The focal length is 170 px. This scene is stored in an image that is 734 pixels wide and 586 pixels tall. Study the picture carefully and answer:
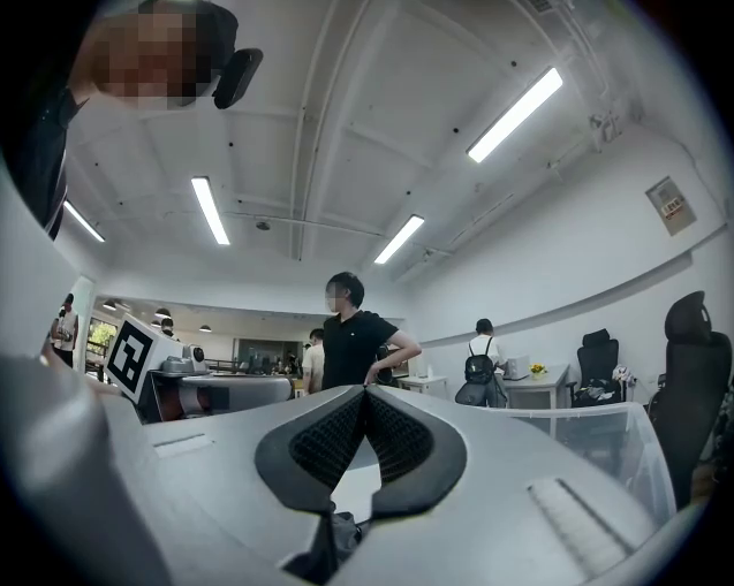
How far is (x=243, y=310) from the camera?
309.2cm

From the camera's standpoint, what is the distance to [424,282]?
397.0 centimetres

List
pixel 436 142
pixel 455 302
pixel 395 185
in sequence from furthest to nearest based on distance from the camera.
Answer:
pixel 455 302
pixel 395 185
pixel 436 142

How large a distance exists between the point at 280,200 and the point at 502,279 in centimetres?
365.7

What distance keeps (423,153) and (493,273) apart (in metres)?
2.025

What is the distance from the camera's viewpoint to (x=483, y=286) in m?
2.579

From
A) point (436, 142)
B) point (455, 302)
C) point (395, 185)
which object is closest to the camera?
point (436, 142)

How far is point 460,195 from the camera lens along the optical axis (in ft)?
7.084

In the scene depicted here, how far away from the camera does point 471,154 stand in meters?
1.190

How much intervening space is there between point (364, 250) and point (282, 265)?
1.804 metres

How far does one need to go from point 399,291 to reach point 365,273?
3.233ft

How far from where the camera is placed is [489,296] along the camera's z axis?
2473 millimetres

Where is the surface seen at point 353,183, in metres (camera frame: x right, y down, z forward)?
(-0.192, -1.523, 2.192)

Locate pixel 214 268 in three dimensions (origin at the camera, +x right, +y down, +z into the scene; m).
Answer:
(-3.225, -0.525, 2.995)

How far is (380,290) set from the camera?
4225 millimetres

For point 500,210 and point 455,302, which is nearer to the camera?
point 500,210

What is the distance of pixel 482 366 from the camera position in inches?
47.72

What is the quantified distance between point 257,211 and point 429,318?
13.137 ft

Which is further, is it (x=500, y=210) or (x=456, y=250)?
(x=456, y=250)

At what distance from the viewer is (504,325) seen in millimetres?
2219

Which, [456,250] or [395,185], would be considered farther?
[456,250]

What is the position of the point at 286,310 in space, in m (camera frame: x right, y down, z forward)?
(-1.646, 0.350, 3.359)

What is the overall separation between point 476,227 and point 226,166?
3.894m
